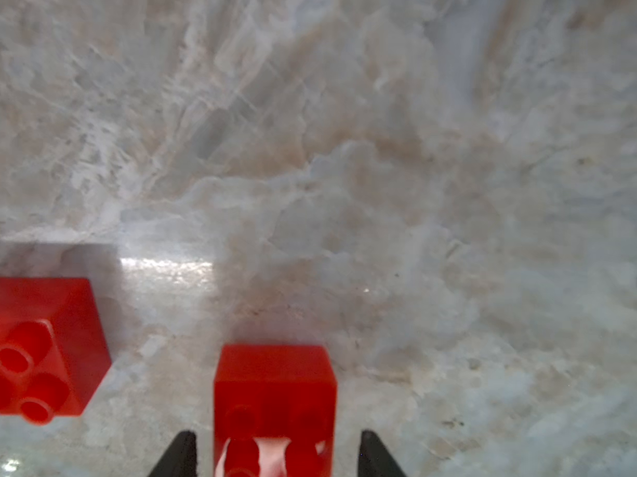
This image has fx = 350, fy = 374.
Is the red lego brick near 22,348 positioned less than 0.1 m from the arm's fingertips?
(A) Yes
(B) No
A
